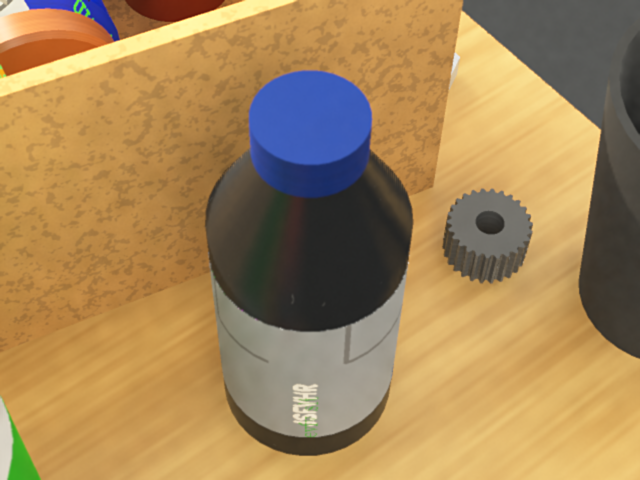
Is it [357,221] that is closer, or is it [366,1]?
[357,221]

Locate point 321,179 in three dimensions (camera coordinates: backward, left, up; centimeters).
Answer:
(-27.3, 0.0, 1.5)

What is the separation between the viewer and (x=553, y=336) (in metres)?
0.400

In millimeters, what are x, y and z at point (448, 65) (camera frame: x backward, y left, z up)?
(-380, -43, 58)

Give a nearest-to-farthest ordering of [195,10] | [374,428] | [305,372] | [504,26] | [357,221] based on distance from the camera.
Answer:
[357,221], [305,372], [374,428], [195,10], [504,26]

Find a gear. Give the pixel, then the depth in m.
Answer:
(487, 235), 0.404 m

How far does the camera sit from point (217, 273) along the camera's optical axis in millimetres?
309

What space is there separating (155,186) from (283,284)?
3.35 inches

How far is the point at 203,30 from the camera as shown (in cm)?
31.6

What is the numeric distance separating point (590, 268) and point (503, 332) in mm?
39

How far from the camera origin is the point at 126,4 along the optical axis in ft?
1.594

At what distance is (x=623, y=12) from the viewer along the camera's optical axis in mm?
1691

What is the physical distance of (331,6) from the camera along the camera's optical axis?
33.2 cm

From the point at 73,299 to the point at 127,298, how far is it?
0.021 metres

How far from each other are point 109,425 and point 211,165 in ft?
0.308

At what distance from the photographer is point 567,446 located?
37.7cm

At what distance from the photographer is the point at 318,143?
0.889ft

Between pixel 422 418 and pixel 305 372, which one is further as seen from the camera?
pixel 422 418
